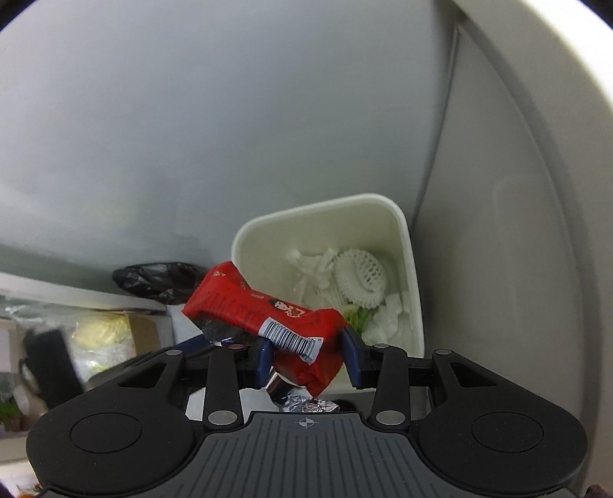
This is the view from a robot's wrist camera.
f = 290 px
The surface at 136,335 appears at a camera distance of eight hundred forty-seven millimetres.
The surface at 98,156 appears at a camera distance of two hundred forty-five millimetres.
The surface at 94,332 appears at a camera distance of seven hundred thirty-eight millimetres.
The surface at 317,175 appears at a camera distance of three hundred forty-eight millimetres.
